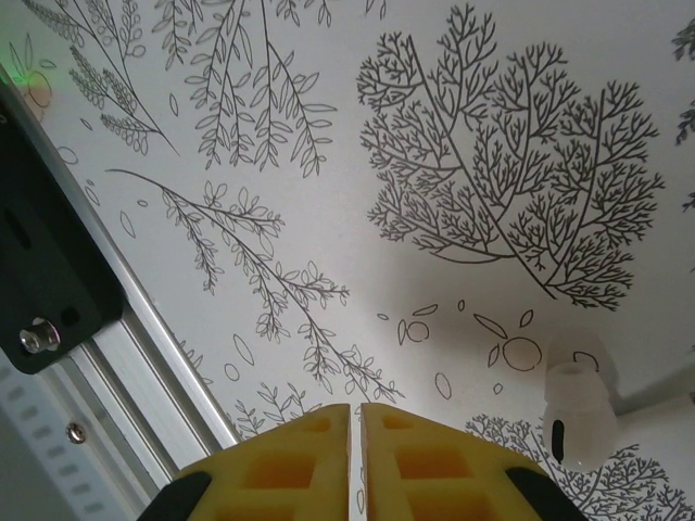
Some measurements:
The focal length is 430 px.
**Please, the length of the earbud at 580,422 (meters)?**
0.026 meters

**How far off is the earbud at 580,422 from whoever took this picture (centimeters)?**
9.0 centimeters

